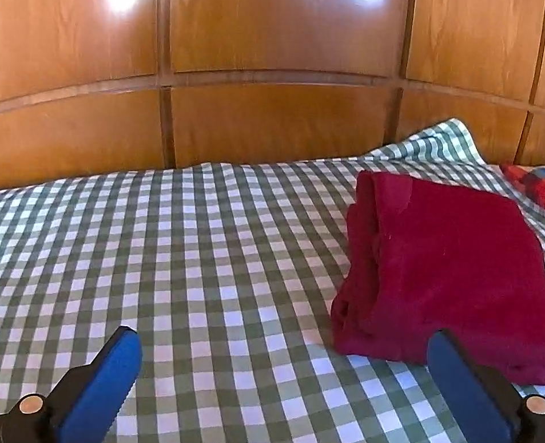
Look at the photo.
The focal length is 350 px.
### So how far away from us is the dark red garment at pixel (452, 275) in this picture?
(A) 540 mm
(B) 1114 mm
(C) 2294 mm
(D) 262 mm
(D)

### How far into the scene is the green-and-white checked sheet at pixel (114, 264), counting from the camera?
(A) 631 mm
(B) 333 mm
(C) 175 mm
(B)

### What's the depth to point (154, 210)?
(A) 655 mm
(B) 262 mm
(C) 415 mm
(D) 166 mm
(C)

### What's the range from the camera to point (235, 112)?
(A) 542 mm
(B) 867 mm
(A)

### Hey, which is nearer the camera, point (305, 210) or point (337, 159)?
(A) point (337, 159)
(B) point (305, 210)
(B)

